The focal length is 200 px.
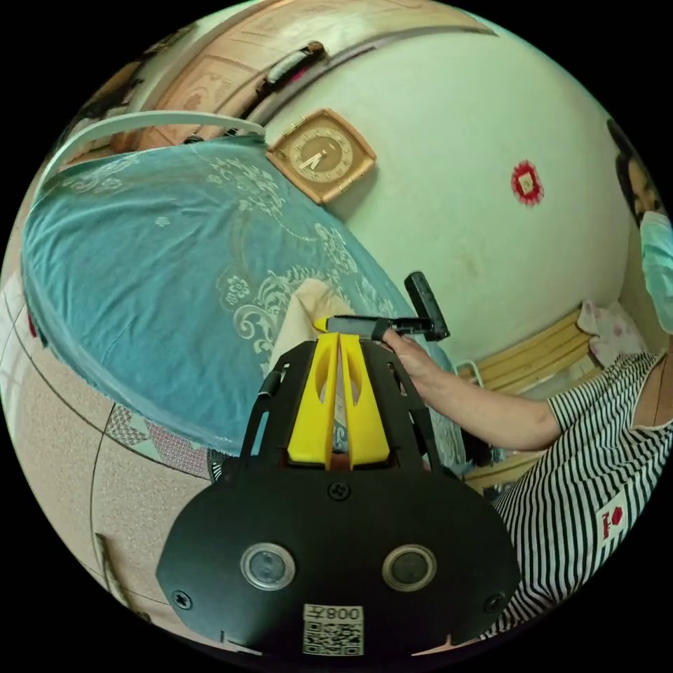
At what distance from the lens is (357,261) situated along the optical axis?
119.3cm

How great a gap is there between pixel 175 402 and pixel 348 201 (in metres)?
1.493

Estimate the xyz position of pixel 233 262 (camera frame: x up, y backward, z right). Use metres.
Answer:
(0.213, -0.446, -0.286)

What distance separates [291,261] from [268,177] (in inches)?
24.62

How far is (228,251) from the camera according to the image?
446 mm

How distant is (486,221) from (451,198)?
338 mm

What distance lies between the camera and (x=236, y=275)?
0.441 metres

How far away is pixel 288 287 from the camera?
0.581 metres

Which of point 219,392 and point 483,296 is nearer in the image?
point 219,392

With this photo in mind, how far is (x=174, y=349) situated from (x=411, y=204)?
1534mm

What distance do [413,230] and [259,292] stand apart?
1.323 meters

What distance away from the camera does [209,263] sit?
1.265 feet

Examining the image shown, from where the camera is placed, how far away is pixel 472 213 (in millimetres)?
1052

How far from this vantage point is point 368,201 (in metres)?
1.176

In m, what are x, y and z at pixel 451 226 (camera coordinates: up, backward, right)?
(0.880, -1.180, 0.824)

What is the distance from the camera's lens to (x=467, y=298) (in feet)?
5.354

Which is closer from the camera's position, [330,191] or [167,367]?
[167,367]

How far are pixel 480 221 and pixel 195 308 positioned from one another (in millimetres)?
1754

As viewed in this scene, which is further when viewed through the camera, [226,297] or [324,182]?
[324,182]

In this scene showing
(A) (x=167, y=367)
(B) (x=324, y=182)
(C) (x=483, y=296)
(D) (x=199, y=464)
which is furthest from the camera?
(C) (x=483, y=296)

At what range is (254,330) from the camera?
42.1 cm

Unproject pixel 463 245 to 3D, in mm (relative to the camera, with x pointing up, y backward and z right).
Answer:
(780, -1274, 972)

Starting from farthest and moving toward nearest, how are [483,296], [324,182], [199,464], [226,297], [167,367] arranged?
[483,296] → [324,182] → [199,464] → [226,297] → [167,367]
